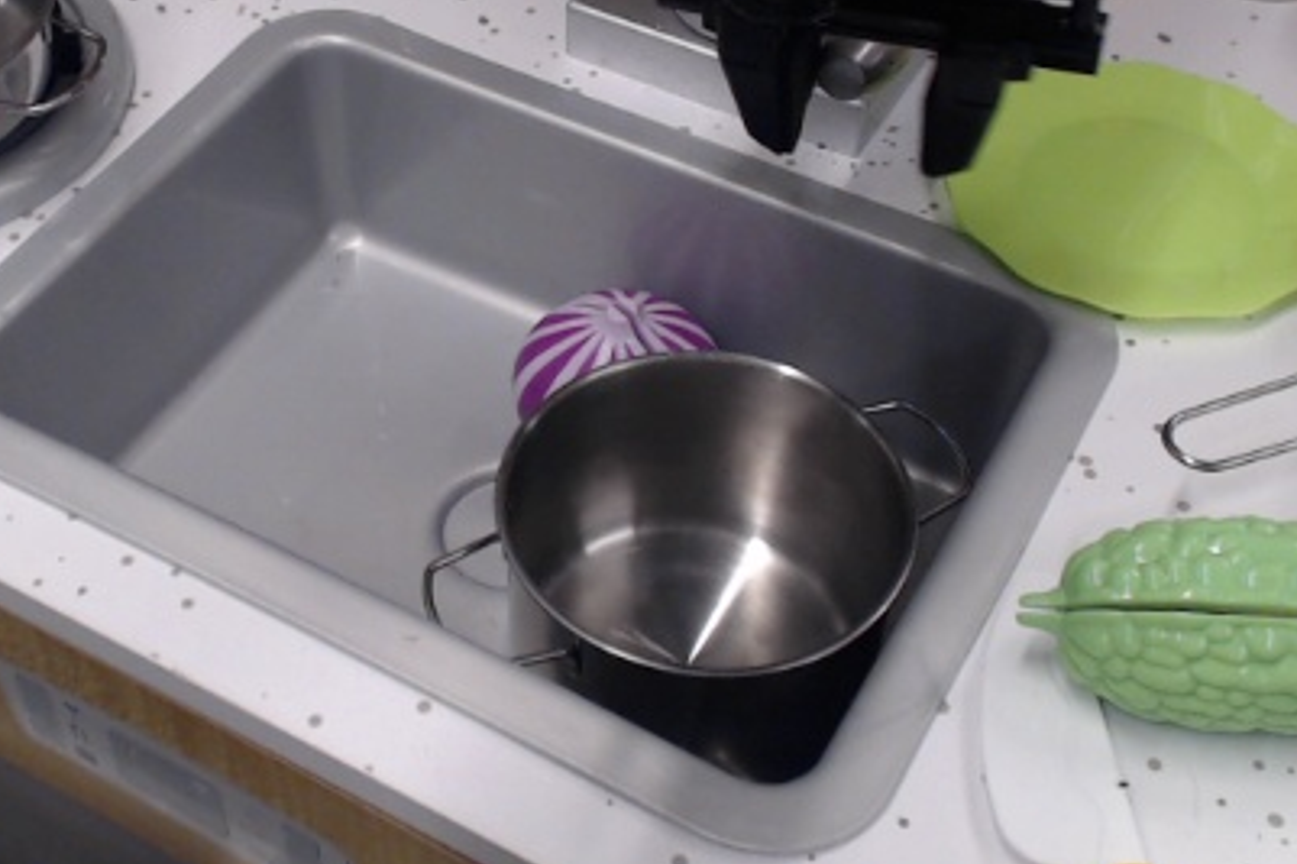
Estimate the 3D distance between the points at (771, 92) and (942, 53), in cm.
4.7
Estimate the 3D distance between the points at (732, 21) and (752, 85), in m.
0.023
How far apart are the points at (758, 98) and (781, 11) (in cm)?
2.9
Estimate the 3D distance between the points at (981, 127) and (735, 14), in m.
0.062
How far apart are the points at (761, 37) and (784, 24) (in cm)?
0.6
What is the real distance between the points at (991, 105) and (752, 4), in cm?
5.8
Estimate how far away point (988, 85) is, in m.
0.435
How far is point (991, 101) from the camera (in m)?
0.439
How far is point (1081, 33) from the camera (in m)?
0.428
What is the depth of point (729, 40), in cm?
45.2
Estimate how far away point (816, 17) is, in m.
0.450
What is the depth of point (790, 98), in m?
0.475
